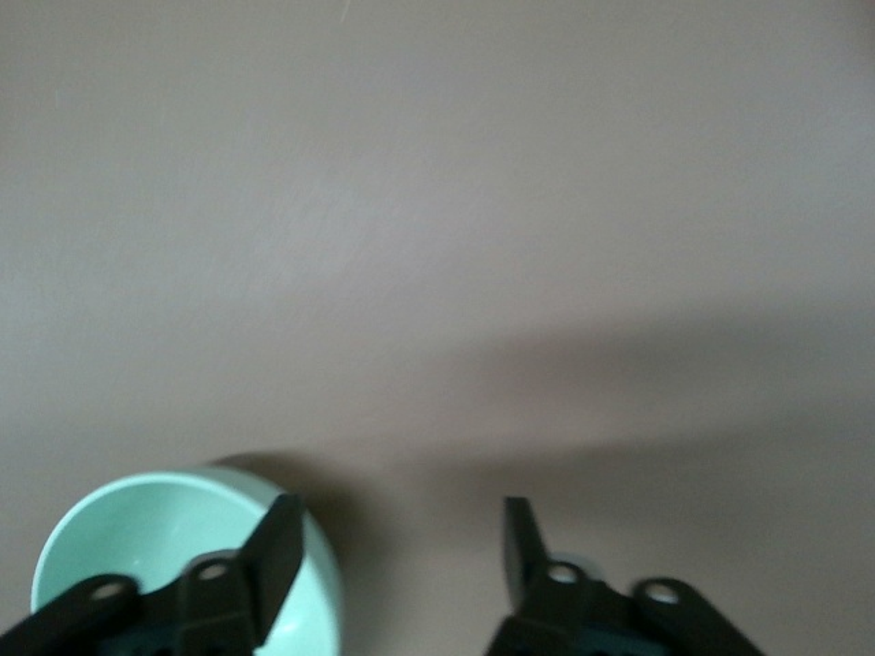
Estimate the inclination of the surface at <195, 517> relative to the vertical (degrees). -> 70
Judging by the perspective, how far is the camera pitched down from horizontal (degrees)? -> 81
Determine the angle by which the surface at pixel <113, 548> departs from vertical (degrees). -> 33
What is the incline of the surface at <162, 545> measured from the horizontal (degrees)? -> 35
